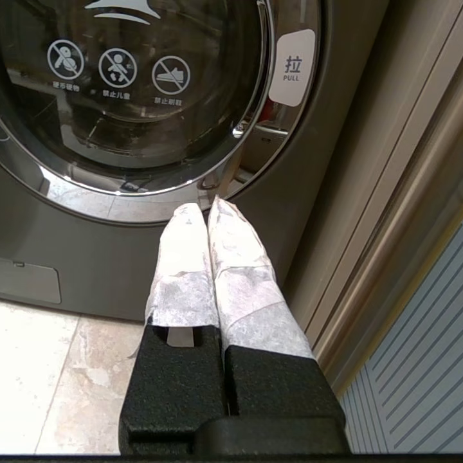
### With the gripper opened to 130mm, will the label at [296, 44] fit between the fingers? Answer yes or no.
yes

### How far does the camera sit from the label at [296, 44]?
approximately 549mm

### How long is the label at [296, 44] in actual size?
approximately 95mm

